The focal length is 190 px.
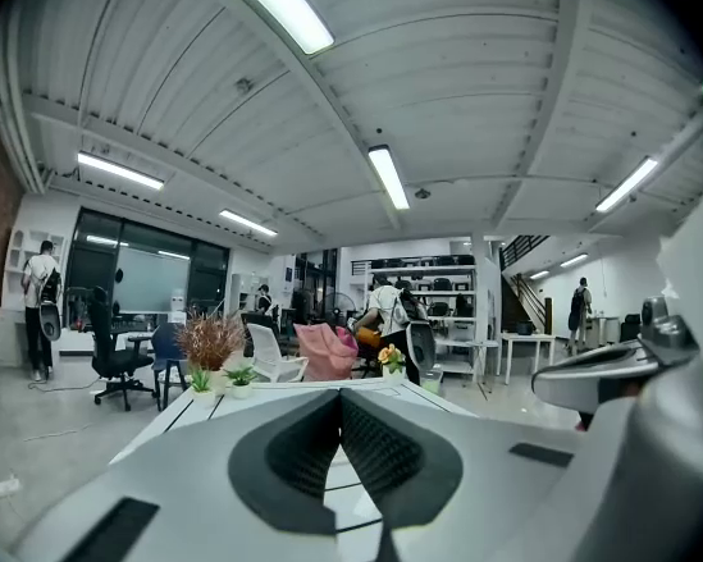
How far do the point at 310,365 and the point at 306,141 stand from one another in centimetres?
252.6

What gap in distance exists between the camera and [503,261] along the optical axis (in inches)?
267.73

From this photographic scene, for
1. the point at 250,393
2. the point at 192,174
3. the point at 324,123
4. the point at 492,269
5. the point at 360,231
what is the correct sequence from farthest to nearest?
the point at 492,269
the point at 360,231
the point at 192,174
the point at 324,123
the point at 250,393

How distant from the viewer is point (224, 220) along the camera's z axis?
3.518 meters

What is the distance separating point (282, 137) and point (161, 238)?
11.227 ft

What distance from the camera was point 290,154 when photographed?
2.034 metres

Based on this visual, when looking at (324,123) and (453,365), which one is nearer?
(324,123)

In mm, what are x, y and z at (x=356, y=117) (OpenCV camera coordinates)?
(78, -1575, 1570)

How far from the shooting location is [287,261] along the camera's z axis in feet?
16.712

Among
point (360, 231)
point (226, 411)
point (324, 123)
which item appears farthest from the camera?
point (360, 231)

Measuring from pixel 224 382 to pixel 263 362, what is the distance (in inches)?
54.82

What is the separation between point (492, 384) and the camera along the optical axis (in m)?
2.398

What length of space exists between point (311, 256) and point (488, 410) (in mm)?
4746

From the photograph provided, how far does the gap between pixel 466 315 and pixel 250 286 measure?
170.71 inches

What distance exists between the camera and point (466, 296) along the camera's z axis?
3120mm

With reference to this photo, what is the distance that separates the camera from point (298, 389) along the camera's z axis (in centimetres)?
57.2

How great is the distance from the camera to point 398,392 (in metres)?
0.605

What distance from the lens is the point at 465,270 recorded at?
10.357ft

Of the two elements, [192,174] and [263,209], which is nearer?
[192,174]

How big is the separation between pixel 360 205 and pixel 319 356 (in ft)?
8.174

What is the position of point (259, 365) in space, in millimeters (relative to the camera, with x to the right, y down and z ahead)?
(-898, 827, 1654)

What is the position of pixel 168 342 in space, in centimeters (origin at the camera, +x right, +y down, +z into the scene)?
(-194.4, 63.0, 147.8)

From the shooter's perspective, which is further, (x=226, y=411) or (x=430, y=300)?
(x=430, y=300)
